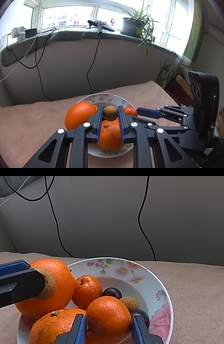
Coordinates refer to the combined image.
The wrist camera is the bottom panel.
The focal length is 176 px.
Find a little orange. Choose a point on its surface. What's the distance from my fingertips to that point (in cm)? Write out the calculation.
Where the fingertips would meet: at (108, 323), depth ≈ 12.9 cm
Little orange: at (87, 291), depth ≈ 20.3 cm
Forward = object depth - fingertip depth = 20.3 - 12.9 = 7.4 cm
Right of the fingertips ≈ -2.4 cm
Down from the fingertips ≈ -1.8 cm
Distance = √(forward² + right² + down²) = √(7.4² + (-2.4)² + (-1.8)²) = 8.0 cm
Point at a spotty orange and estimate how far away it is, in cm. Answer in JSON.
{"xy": [49, 328], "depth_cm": 13.7}
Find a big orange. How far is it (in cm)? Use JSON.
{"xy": [49, 291], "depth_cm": 16.8}
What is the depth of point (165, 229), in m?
0.366
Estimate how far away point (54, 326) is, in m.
0.137
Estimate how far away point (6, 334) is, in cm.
21.6
